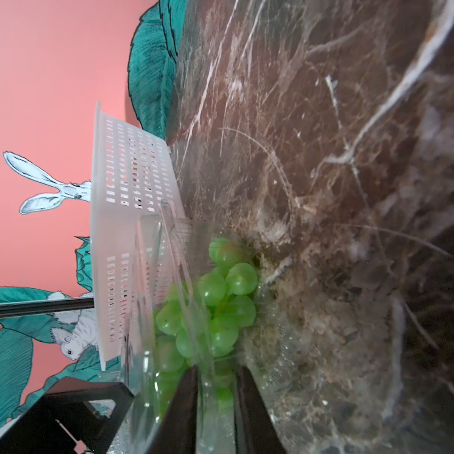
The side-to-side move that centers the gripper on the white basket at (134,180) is 9.5cm to the left.
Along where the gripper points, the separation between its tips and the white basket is 23.3cm.
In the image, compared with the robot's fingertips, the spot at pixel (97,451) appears lower.
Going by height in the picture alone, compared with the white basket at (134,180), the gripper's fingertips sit lower.
